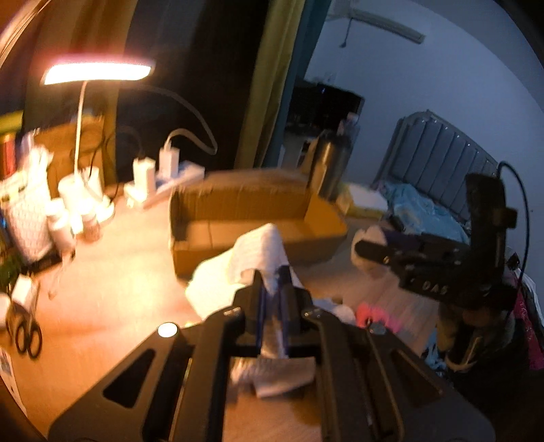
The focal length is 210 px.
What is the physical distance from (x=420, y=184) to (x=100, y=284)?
243.2 cm

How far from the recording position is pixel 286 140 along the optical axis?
1.25 metres

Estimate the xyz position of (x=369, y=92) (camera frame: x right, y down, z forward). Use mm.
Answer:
(986, -1264, 1609)

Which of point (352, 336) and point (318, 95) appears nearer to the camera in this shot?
point (352, 336)

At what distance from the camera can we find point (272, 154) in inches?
45.34

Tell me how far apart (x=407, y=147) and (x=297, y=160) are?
4.288 ft

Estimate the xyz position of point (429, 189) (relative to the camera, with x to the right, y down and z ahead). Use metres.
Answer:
(1.695, -0.320, 1.730)

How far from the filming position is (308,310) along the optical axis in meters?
0.08

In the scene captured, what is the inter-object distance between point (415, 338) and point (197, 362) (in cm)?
35.4

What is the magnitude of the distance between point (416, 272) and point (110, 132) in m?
0.59

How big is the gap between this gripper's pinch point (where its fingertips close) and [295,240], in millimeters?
151

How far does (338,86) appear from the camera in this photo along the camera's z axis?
5.557 feet

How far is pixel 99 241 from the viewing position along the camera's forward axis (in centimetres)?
25.1

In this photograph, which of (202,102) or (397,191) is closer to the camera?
(202,102)

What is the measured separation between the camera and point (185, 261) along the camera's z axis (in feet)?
0.78

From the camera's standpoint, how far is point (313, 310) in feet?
0.26

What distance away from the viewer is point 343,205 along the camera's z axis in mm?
502

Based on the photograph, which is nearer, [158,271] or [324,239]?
[158,271]

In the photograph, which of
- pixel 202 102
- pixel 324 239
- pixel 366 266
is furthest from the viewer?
pixel 202 102

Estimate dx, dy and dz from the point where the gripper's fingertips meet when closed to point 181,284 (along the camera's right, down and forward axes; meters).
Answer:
(-0.117, 0.051, 0.118)

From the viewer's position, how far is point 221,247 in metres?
0.24

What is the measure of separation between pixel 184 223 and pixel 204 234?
0.04 m

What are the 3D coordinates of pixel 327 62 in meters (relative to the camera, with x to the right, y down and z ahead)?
(0.576, -1.589, 1.602)

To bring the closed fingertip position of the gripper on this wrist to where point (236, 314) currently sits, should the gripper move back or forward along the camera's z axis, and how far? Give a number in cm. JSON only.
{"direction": "back", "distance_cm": 5.5}

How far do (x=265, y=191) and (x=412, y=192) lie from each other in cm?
170.5

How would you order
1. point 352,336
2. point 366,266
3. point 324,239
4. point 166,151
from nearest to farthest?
1. point 352,336
2. point 366,266
3. point 324,239
4. point 166,151

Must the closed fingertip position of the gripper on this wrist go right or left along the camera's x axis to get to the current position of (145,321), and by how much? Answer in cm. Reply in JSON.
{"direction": "left", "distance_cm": 14.5}
